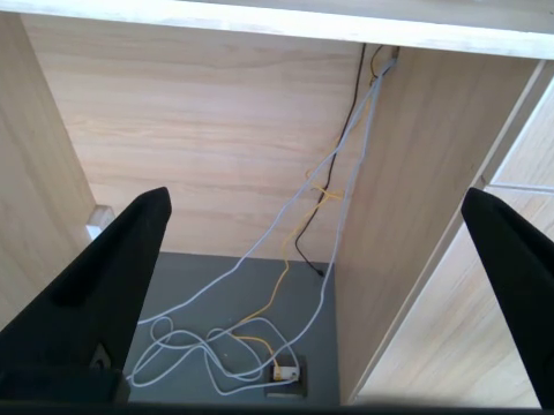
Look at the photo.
<question>please estimate depth for the spot at (304, 170)
Give it in metres. Just the number.</question>
<answer>1.005</answer>
<question>What's the depth of the spot at (336, 163) in this frame in metres? Just the number.</question>
<answer>0.968</answer>
<question>Compared to the spot at (417, 34), how much farther from the lens is the spot at (206, 165) in metres? Just the number.</question>
<answer>0.745</answer>
<question>Answer this for the image: the spot at (324, 62) closer to the camera than the spot at (316, 325)?</question>
<answer>Yes.</answer>
<question>Compute the depth of the spot at (17, 32) in camera coordinates. Give it in metres. Just the number.</question>
<answer>0.795</answer>
<question>Distance, the spot at (17, 32) to the spot at (417, 34) in metres? Just the number.</question>
<answer>0.830</answer>
